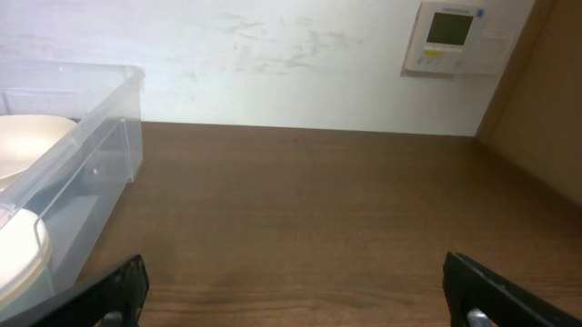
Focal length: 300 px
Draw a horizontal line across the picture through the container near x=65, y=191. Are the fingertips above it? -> No.
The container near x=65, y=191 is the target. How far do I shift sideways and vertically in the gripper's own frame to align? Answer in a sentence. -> It's 0.178 meters to the left and 0.047 meters down.
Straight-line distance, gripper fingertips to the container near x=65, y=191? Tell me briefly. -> About 0.225 meters.
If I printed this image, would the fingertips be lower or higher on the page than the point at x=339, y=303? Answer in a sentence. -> The fingertips are higher in the image.
